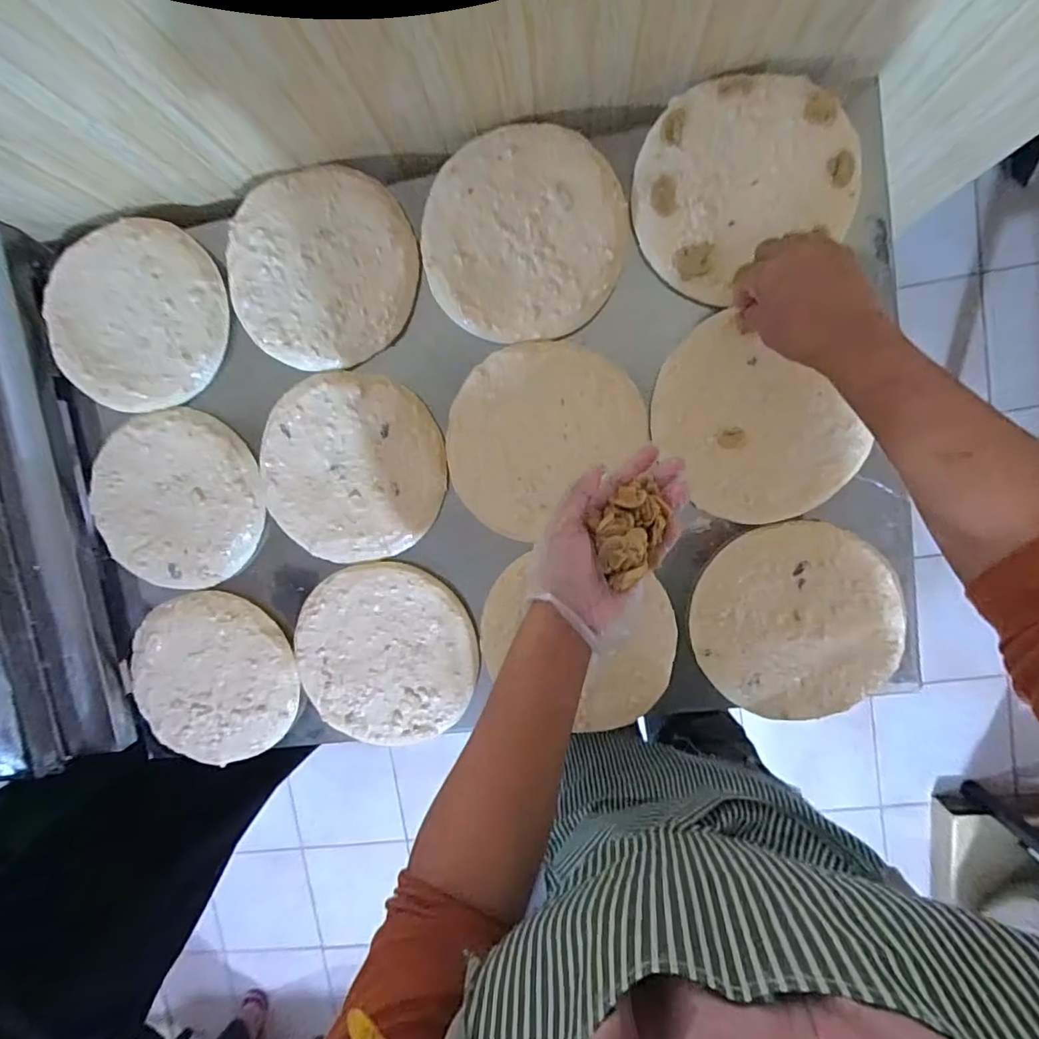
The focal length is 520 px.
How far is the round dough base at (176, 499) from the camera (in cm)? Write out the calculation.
Edge pixels: (179, 407), (179, 590)
True size ≈ 20.5 cm
Size in the image = 590 − 407 = 183 px
Depth = focal length × true size / size in the image = 520 × 20.5 / 183 = 58.3 cm
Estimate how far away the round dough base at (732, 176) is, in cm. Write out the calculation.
Edge pixels: (727, 75), (727, 306)
True size ≈ 21.7 cm
Size in the image = 306 − 75 = 231 px
Depth = focal length × true size / size in the image = 520 × 21.7 / 231 = 48.8 cm
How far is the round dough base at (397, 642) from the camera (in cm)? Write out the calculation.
Edge pixels: (294, 653), (478, 653)
True size ≈ 20.7 cm
Size in the image = 478 − 294 = 184 px
Depth = focal length × true size / size in the image = 520 × 20.7 / 184 = 58.5 cm
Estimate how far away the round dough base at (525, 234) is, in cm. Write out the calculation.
Edge pixels: (523, 123), (523, 342)
True size ≈ 21.4 cm
Size in the image = 342 − 123 = 219 px
Depth = focal length × true size / size in the image = 520 × 21.4 / 219 = 50.8 cm
